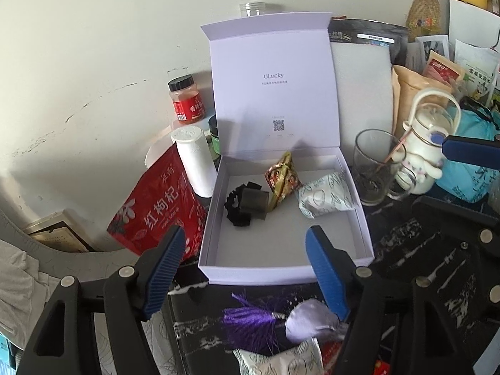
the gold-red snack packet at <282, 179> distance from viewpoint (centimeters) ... 34
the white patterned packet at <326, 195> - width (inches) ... 2
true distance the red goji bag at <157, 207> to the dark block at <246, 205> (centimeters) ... 14
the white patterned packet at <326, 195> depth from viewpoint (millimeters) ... 307
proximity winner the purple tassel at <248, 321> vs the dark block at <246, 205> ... purple tassel
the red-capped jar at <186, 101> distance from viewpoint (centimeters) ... 47
